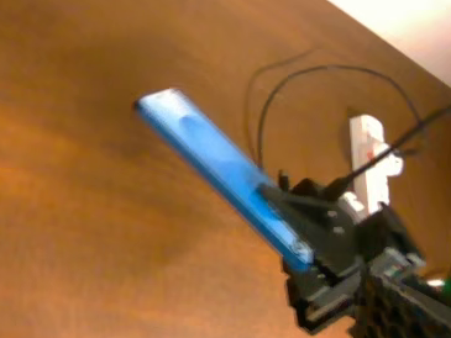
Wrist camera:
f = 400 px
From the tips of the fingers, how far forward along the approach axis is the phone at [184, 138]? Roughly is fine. ~192 mm
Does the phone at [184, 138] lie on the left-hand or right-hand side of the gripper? right
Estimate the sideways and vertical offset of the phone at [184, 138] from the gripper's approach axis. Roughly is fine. 11 mm right / 45 mm down
